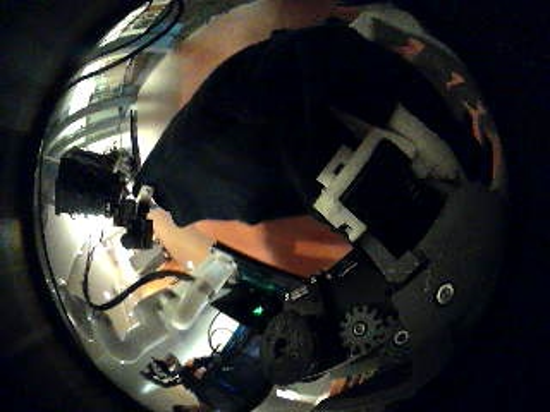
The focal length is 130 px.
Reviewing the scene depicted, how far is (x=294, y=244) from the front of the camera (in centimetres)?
24.1

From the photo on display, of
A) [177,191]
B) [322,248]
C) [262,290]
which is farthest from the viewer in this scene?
[262,290]

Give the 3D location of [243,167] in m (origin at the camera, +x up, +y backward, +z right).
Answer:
(0.054, -0.193, -0.042)

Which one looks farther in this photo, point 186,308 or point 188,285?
point 188,285

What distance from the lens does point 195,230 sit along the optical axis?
2065 millimetres

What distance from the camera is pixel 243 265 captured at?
457 millimetres

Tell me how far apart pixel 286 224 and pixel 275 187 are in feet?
0.245

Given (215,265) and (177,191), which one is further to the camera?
(215,265)

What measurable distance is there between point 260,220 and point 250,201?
0.146 feet

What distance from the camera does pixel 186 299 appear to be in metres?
0.322

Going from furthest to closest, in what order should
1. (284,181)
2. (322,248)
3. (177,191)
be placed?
(177,191), (322,248), (284,181)

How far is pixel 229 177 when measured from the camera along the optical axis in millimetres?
211

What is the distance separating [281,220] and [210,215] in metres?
0.178

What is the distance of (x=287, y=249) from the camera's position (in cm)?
25.4

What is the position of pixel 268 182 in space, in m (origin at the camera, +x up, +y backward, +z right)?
(0.029, -0.192, -0.002)

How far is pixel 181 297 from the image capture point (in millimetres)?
325

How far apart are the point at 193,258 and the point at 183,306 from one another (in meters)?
3.227

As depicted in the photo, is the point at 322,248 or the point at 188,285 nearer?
the point at 322,248

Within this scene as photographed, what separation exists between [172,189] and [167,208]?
0.075m

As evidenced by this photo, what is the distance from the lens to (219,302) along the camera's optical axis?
1.440 feet

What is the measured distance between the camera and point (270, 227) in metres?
0.251

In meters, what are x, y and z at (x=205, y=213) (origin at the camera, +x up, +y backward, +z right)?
(-0.028, -0.303, -0.162)

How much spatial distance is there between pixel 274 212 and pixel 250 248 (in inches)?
5.56
